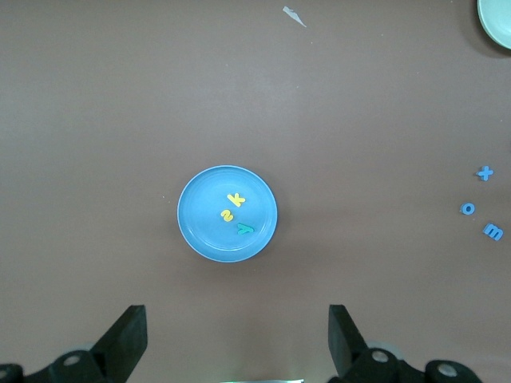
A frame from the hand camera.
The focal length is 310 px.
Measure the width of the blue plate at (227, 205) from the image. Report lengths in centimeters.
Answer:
19.7 cm or so.
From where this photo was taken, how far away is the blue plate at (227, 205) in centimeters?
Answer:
62.9 cm.
